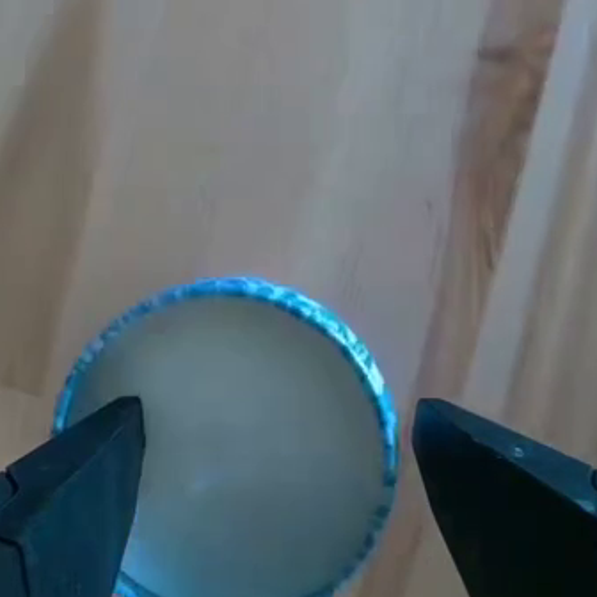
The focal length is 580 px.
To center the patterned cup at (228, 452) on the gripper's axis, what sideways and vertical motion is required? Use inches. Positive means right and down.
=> (-0.5, +0.2)
